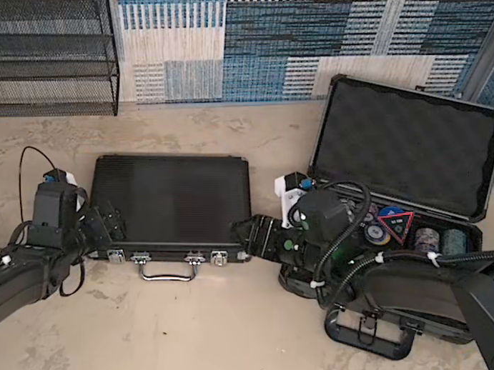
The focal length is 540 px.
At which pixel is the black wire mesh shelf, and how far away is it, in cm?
(8, 34), 111.8 cm
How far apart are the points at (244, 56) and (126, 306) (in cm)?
58.2
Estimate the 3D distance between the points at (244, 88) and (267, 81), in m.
0.056
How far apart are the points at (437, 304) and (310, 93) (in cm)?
74.6
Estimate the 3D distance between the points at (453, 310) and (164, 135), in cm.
73.0
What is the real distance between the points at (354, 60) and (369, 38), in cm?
5.8
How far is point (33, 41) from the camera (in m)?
1.132
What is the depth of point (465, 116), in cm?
99.8
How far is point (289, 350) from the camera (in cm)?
87.9
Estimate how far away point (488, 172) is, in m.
0.986
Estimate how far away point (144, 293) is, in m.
0.946
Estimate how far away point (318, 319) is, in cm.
91.5
